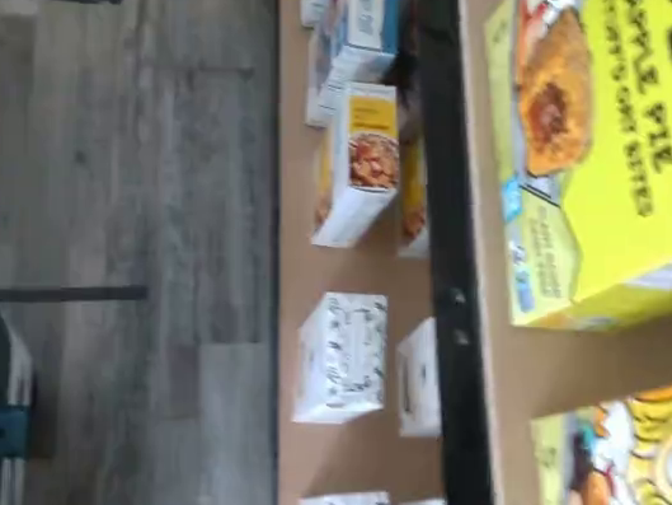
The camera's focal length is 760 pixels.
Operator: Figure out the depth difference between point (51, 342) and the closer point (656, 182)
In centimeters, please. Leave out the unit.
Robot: 76
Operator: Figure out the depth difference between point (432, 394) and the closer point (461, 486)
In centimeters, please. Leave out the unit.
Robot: 52
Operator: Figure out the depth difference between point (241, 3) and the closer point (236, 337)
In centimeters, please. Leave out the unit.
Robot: 18
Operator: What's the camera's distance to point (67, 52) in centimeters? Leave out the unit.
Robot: 115
